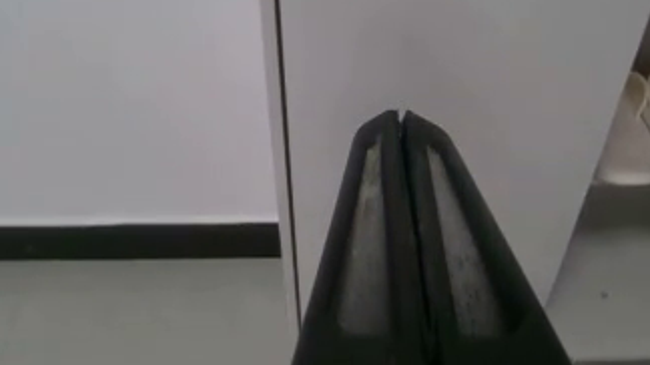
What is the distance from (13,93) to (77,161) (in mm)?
108

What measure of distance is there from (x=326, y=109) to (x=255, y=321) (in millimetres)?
474

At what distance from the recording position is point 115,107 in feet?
2.39

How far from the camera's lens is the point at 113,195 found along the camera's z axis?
0.82m

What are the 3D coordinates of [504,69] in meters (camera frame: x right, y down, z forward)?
(0.111, -0.070, 0.401)

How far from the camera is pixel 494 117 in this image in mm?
427

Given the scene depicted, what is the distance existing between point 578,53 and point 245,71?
15.15 inches

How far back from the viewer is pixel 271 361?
2.593 feet

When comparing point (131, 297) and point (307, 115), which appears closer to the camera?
point (307, 115)

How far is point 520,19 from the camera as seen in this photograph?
14.83 inches

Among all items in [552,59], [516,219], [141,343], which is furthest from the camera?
[141,343]

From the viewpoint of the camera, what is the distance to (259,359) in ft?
2.60

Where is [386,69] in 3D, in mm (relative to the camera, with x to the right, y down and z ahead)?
(37, -68, 396)

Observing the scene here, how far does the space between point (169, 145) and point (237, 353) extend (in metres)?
0.26

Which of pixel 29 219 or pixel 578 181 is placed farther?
pixel 29 219

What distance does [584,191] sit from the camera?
1.572ft

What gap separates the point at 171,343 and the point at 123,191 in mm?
194

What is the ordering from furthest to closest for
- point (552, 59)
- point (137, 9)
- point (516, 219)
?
1. point (137, 9)
2. point (516, 219)
3. point (552, 59)

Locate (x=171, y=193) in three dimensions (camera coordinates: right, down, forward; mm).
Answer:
(-188, 13, 821)

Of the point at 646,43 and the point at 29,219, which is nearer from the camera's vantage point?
the point at 646,43

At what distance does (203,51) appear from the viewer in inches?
26.71

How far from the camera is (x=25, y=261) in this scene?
890mm

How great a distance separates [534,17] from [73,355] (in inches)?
26.39
